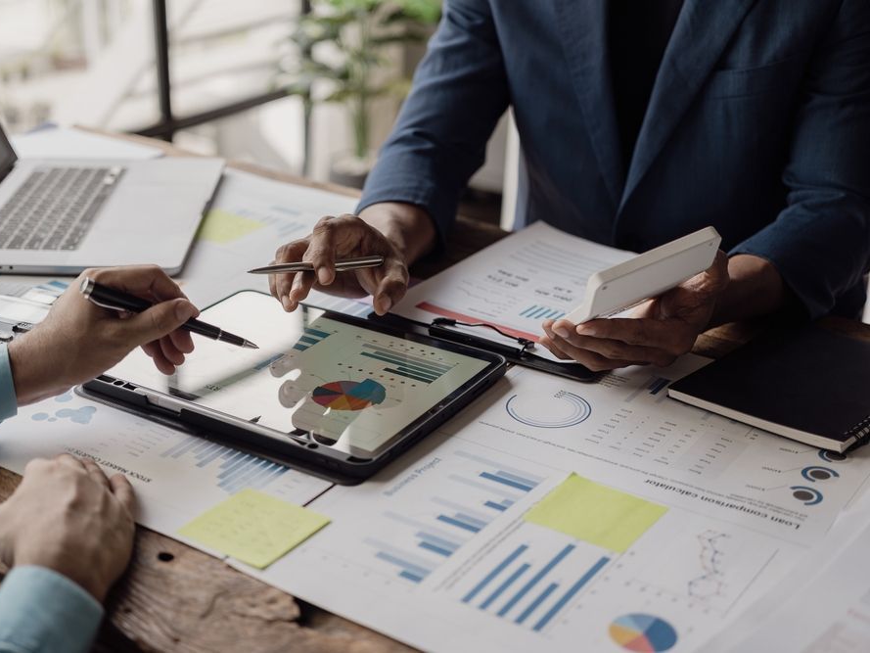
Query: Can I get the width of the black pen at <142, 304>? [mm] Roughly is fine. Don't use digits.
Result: Eleven millimetres.
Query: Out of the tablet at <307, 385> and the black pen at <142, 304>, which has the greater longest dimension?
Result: The tablet.
